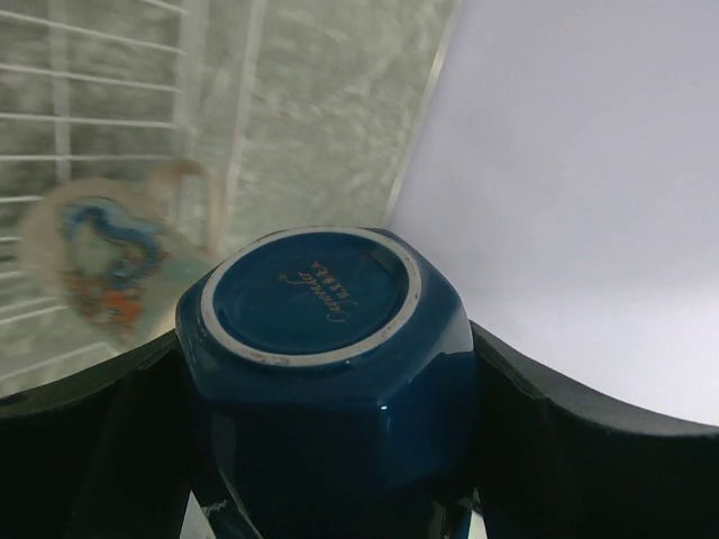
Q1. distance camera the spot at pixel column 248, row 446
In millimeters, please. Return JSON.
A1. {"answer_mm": 92}

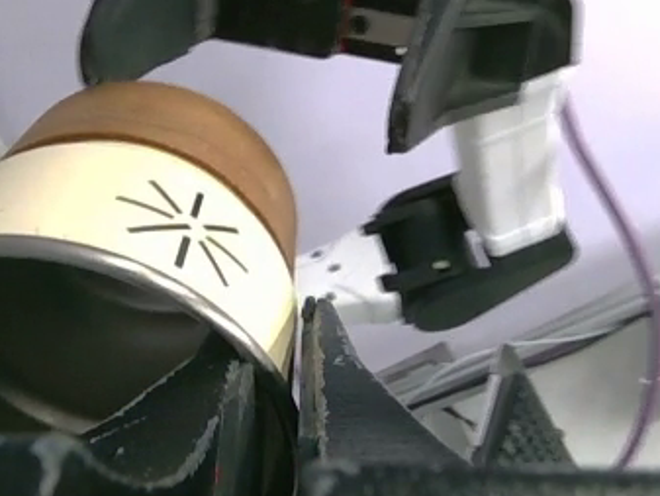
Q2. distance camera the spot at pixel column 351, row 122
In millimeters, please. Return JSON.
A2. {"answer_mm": 812}

